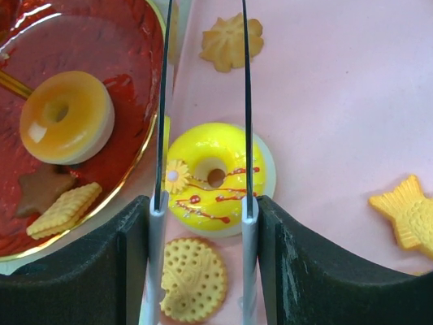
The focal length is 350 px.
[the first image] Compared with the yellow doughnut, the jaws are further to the right in the image.
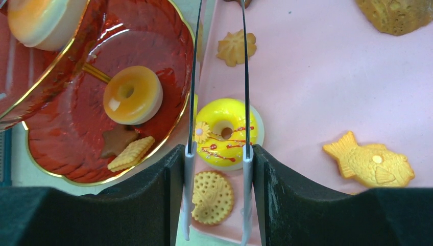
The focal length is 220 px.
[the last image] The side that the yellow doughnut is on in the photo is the left.
